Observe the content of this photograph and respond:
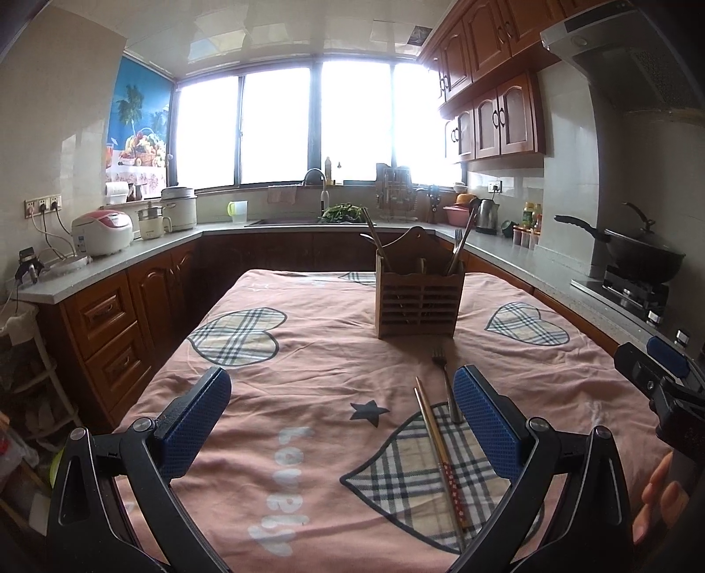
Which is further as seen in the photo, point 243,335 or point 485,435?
point 243,335

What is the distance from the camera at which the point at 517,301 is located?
1.898ft

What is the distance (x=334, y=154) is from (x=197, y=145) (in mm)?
1275

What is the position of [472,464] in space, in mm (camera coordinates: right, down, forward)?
(133, 175, 207)

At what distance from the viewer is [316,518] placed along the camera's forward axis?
16.1 centimetres

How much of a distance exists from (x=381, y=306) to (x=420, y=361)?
0.109 m

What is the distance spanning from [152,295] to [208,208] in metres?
1.204

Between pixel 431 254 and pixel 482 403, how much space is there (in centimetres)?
41.5

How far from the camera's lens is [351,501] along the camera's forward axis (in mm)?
179

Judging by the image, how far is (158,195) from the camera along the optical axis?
188.5 centimetres

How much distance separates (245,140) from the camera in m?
2.014

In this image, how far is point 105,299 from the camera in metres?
0.730

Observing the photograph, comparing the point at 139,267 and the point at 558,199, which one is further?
the point at 139,267

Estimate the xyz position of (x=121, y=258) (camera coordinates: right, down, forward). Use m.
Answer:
(-0.912, -0.127, 0.866)

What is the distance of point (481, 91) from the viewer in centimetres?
110.1

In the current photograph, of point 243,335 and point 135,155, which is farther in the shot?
point 135,155

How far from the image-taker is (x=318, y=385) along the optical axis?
33.2cm

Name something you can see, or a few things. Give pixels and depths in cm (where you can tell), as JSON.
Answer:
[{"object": "metal fork", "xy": [446, 382], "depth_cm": 33.4}, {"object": "stove", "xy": [636, 293]}, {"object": "slatted wooden utensil holder", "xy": [420, 300], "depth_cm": 43.6}]
